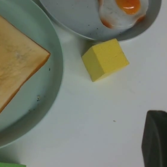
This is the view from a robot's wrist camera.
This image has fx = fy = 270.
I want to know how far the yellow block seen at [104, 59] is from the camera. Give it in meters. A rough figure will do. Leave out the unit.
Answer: 0.30
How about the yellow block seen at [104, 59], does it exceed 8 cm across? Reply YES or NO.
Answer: NO.
